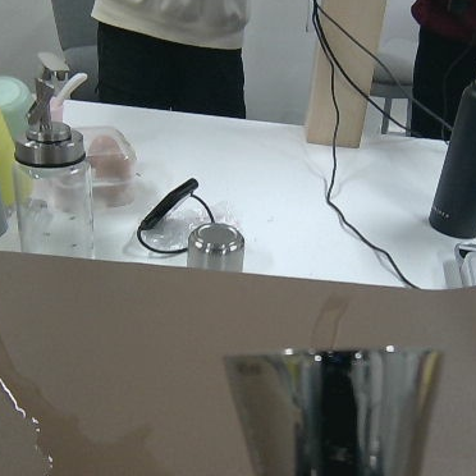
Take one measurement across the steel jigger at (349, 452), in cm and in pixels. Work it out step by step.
Actual span ≈ 3.8 cm
Opposite edges: (248, 452), (424, 452)
Span in pixels = 424 - 248 = 176 px
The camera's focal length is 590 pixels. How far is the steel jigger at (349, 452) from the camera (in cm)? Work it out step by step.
Depth = focal length × actual span / span in pixels = 590 × 3.8 / 176 = 12.7 cm
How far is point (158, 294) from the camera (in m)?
0.407
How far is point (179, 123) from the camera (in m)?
1.027
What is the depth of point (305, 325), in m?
0.398
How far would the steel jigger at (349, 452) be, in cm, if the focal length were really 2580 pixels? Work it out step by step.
Depth = focal length × actual span / span in pixels = 2580 × 3.8 / 176 = 55.7 cm
